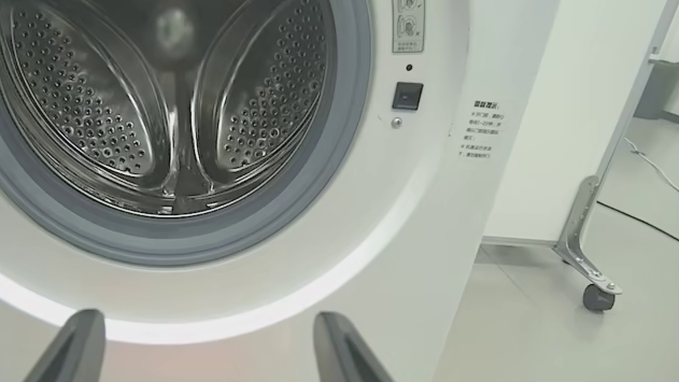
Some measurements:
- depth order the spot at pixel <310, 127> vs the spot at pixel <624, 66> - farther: The spot at pixel <624, 66>
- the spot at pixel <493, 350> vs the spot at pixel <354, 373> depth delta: 857 millimetres
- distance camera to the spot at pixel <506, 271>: 1240 millimetres
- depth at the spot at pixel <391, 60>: 427 millimetres
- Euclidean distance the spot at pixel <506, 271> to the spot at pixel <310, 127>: 911 millimetres
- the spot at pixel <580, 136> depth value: 1138 millimetres
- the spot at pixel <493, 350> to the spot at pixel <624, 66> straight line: 562 millimetres
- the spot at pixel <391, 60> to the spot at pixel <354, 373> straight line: 368 millimetres
